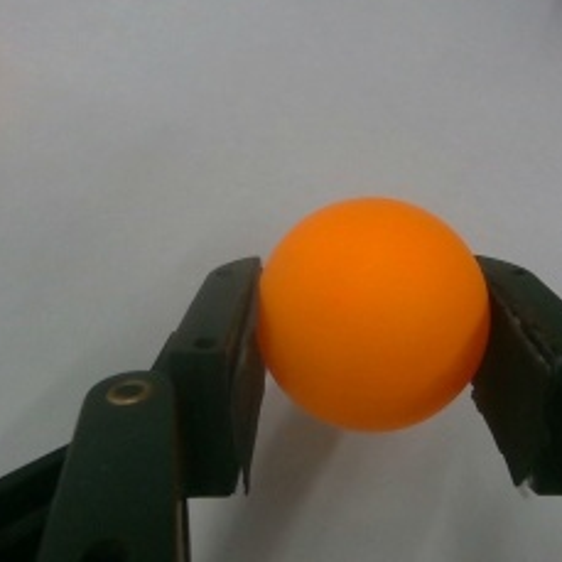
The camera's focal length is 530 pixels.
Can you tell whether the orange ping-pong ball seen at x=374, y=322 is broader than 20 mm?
Yes.
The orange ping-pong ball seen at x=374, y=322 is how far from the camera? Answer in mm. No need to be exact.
75
